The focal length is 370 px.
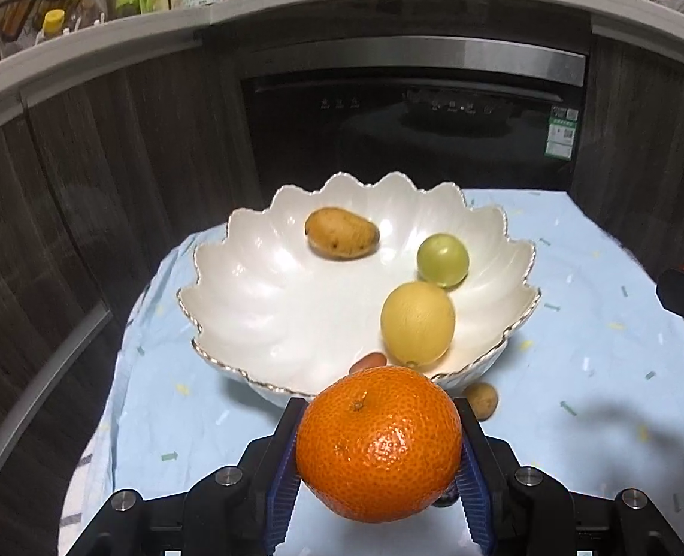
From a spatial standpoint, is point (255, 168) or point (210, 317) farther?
point (255, 168)

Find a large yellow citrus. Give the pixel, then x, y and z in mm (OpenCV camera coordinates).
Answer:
(417, 322), at (50, 29, 237)

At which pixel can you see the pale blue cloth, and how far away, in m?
(591, 385), 0.226 m

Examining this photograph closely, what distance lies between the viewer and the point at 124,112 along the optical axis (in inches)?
17.51

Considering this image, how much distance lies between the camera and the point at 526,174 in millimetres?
522

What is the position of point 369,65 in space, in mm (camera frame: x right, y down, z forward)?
(35, -338, 513)

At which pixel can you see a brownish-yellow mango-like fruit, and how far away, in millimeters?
(341, 232), 358 millimeters

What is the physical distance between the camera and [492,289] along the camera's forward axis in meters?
0.29

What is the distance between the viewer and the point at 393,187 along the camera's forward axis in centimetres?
38.7

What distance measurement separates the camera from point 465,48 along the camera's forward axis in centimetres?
43.9

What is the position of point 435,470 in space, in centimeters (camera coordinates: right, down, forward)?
(2.2, 4.6, 7.7)

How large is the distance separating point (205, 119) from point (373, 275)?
1.593ft

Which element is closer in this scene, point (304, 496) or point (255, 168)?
point (304, 496)

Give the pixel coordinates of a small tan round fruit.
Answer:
[481, 399]

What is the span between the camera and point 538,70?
16.25 inches

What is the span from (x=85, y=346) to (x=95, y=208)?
0.20 m

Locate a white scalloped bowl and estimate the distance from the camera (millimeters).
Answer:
(262, 289), 339 millimeters

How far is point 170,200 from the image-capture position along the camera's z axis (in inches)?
22.89

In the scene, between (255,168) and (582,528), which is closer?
(582,528)

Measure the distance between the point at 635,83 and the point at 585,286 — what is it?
0.35 m

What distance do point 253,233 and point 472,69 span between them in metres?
0.40

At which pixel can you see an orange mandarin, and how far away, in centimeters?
[378, 443], 7.9 centimeters

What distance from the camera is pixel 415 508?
7.7 cm
